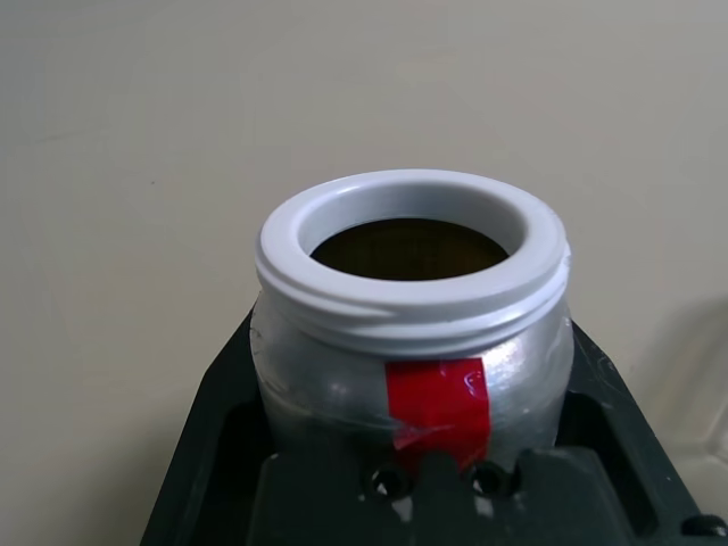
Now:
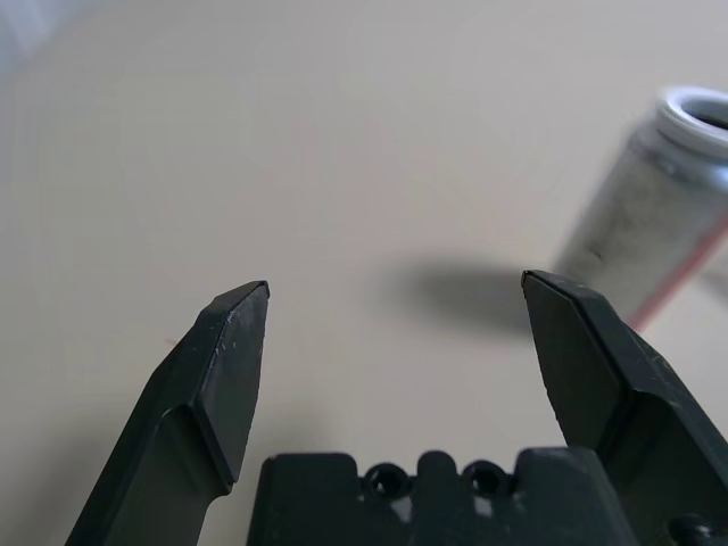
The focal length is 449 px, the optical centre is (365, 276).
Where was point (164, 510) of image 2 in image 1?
on the gripper
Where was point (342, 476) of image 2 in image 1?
on the gripper
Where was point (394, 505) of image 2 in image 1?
on the gripper
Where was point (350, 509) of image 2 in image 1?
on the gripper
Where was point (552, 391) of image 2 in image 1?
on the gripper
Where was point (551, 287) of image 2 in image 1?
on the gripper
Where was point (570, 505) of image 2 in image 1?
on the gripper
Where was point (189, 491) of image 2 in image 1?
on the gripper
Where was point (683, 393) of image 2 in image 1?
on the gripper
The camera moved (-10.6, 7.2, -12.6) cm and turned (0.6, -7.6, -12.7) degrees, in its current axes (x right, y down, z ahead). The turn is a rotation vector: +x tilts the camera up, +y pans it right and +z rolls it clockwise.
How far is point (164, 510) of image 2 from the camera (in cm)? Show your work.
In image 1: it moves with the camera, so can't triangulate
Depth ≈ 7.3 cm
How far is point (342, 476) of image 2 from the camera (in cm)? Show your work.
In image 1: it moves with the camera, so can't triangulate
Depth ≈ 6.2 cm
